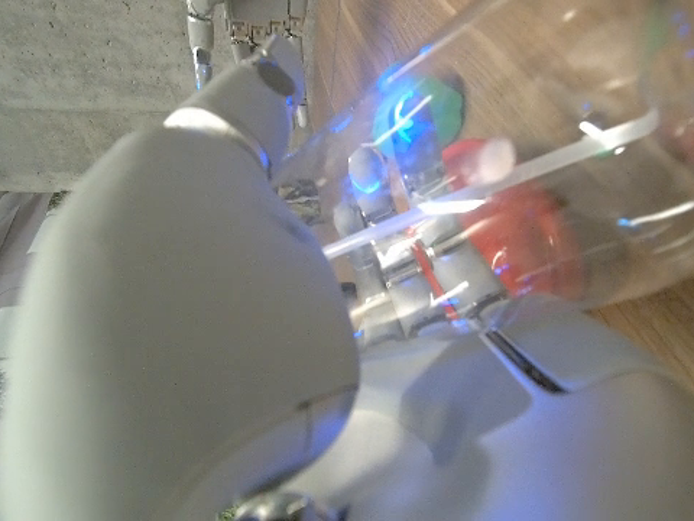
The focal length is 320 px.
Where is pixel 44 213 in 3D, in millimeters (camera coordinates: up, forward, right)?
(112, 920, -790)

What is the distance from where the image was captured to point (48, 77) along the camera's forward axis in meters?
0.816

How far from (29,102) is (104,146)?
155 millimetres

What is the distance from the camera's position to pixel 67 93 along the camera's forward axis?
846mm

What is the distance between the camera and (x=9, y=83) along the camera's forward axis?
2.654 ft

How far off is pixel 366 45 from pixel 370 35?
0.020 metres

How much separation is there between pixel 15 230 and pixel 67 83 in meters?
0.356

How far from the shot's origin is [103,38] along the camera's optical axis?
78.5 centimetres

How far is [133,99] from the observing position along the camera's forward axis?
0.888 meters

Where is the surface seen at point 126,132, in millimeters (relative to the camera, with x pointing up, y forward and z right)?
(320, 942, -596)

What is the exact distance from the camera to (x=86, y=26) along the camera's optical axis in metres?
0.764

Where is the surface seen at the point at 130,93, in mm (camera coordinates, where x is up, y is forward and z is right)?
(388, 877, -543)

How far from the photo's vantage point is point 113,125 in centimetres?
92.0

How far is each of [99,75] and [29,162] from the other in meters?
0.318

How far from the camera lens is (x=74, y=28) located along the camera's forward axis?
2.498 ft

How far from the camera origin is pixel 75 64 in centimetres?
80.8

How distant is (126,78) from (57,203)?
1.234 ft

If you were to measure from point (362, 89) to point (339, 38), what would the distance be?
18.5 cm
